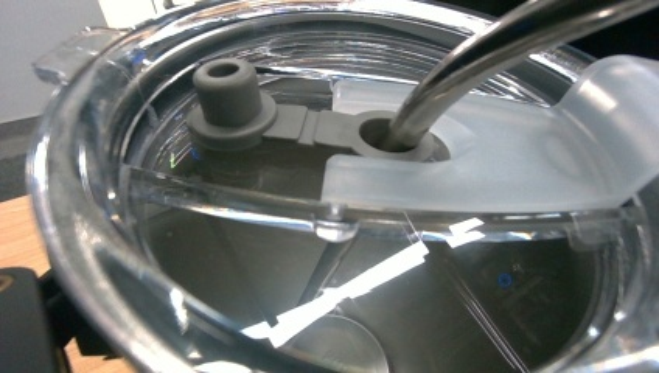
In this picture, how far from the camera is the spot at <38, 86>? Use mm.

Around 1405 mm.

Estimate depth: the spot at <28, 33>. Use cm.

Around 127.9 cm.

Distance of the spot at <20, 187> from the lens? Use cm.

Around 122.8 cm.

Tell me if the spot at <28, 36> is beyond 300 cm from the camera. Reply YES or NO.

NO.

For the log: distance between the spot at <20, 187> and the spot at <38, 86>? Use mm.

Around 469 mm.

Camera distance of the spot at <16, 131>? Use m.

Around 1.450 m.

